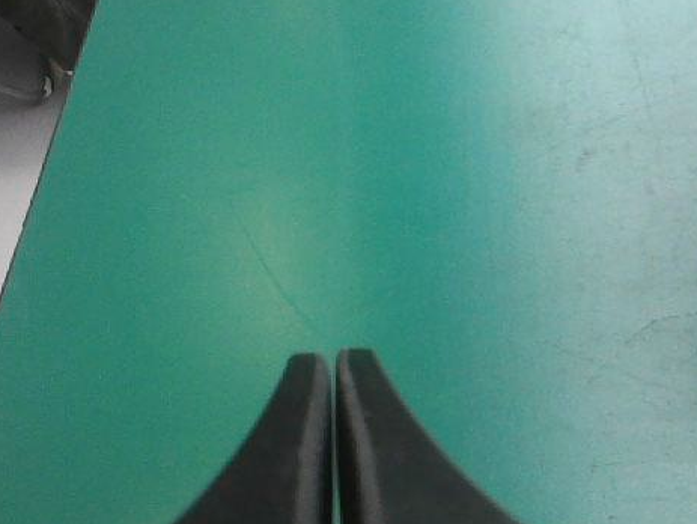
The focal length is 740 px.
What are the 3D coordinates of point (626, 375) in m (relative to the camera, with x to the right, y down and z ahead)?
(0.108, 0.044, 0.299)

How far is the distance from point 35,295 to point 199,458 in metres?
0.132

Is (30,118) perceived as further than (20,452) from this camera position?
Yes

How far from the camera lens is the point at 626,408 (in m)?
0.293

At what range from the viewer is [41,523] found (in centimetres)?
32.4

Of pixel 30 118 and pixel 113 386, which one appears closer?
pixel 113 386

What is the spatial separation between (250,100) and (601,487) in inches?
10.19

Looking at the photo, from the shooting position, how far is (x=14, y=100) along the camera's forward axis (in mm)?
1855

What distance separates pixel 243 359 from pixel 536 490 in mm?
134

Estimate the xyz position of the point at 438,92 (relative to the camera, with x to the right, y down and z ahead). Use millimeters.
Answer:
(47, -88, 385)

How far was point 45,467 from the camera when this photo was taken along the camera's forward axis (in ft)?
1.102

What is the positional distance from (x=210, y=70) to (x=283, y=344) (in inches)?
7.16

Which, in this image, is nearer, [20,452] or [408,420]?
[408,420]

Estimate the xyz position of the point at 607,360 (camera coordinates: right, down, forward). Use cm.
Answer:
(10.2, 3.9, 30.3)

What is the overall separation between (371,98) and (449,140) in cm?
5.2

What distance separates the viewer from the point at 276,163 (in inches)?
15.17

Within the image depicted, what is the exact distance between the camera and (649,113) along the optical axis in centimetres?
35.1

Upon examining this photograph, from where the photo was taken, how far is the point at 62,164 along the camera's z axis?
41.7 centimetres

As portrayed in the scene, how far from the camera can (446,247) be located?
0.342 metres

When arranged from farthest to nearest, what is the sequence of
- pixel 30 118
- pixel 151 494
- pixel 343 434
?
pixel 30 118
pixel 151 494
pixel 343 434

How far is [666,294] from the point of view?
0.310 meters

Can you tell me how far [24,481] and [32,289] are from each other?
97mm

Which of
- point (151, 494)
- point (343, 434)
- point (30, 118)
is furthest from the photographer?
point (30, 118)
